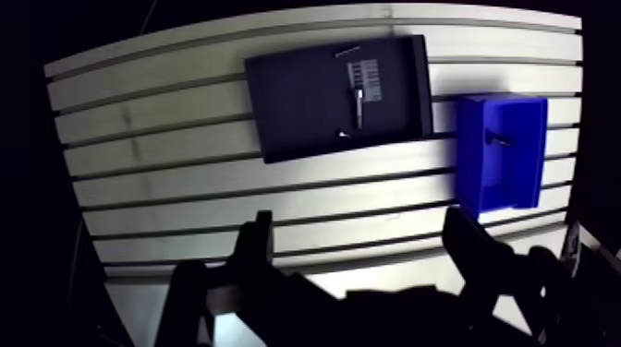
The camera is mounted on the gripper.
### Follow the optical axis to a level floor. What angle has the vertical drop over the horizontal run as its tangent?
roughly 70 degrees

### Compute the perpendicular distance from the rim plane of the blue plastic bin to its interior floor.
roughly 3 in

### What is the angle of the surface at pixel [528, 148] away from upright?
roughly 3 degrees

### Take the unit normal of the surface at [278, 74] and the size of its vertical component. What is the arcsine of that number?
roughly 89 degrees

